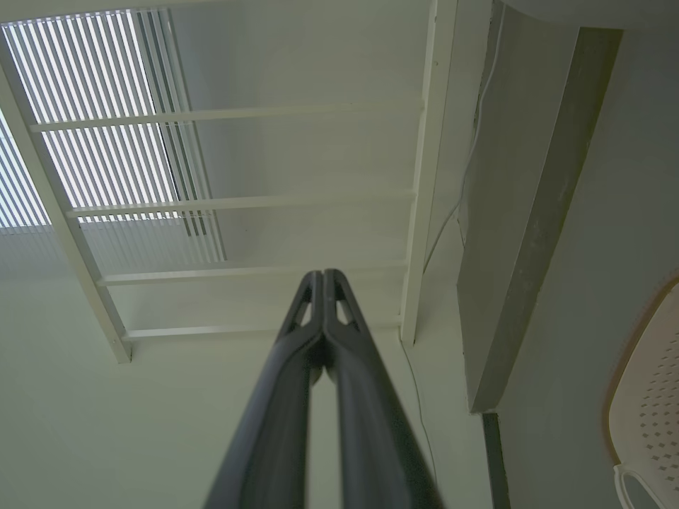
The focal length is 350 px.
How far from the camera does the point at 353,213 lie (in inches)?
38.44

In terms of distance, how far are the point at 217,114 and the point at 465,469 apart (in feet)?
3.617

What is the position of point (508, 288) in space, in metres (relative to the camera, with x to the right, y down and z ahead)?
(0.370, 0.074, 0.781)

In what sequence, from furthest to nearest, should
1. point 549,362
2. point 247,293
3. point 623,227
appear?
point 247,293 → point 549,362 → point 623,227

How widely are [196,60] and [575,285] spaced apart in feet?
2.940

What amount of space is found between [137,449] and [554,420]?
1050 mm

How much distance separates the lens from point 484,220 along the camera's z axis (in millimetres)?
880

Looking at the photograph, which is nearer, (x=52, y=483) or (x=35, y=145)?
(x=35, y=145)

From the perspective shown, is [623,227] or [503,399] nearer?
[623,227]

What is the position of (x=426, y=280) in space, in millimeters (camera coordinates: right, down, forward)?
(265, 78, 1078)

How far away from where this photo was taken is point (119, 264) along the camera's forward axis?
96.3 cm

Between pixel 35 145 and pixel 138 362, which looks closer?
pixel 35 145

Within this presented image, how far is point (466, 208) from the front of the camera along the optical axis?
983 millimetres

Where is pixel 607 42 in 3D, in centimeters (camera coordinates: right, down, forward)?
(41.2, -32.6, 53.6)

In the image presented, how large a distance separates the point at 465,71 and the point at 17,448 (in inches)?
62.82

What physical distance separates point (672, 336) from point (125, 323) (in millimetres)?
1172

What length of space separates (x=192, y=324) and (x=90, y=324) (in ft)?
1.078

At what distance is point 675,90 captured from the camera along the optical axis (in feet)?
1.508

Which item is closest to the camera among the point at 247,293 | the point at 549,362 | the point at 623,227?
the point at 623,227

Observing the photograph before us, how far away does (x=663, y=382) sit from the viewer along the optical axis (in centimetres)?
41.5

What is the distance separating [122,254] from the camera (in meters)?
0.951

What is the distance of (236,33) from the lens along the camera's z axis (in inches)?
27.94

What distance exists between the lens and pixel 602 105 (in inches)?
22.92
